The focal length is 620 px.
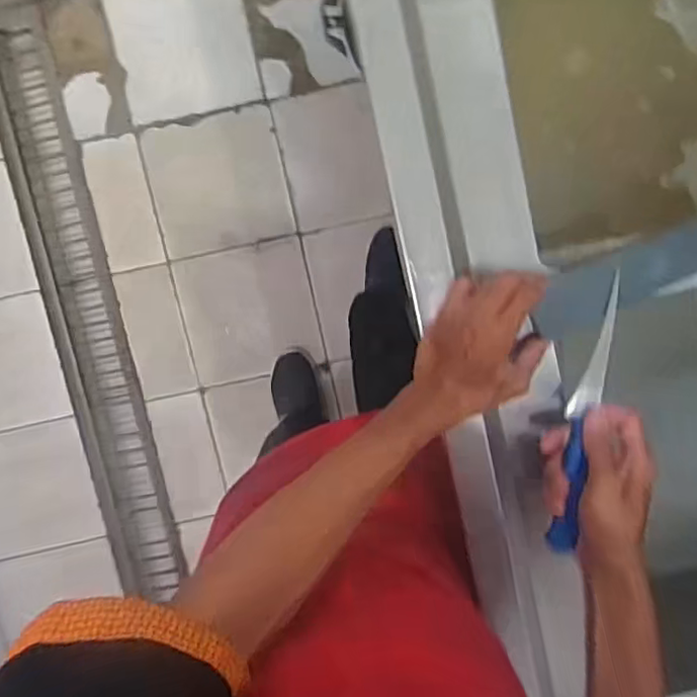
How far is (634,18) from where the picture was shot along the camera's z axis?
0.64 m

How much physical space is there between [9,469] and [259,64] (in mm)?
1109

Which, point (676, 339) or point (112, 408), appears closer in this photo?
point (676, 339)

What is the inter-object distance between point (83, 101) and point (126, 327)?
50.8 centimetres

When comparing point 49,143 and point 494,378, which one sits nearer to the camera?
point 494,378

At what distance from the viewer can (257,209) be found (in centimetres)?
136.7

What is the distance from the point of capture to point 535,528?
0.59 m

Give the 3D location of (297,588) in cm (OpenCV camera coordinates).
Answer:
(-3.2, 15.5, 42.0)

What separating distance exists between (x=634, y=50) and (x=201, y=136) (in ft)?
3.18

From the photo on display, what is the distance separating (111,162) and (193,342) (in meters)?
0.44

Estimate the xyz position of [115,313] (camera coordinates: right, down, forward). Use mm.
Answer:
(-533, -86, 1437)

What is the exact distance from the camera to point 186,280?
1.42 m

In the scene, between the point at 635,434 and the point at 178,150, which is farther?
the point at 178,150

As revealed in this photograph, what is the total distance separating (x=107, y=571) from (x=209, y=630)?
1303 millimetres

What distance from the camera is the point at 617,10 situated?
639 mm

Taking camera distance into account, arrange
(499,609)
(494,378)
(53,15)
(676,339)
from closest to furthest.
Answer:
(494,378), (499,609), (676,339), (53,15)

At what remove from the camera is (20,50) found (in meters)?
1.39

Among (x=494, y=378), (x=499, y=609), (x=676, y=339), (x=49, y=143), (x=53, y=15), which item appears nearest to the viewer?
(x=494, y=378)

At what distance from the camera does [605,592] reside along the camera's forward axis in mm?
488

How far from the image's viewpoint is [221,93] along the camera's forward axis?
132.6cm

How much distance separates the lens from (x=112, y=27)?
1291 mm

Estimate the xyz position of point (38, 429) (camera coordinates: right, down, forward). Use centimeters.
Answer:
(-72.9, 18.5, 151.3)

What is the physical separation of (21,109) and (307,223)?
0.73 metres
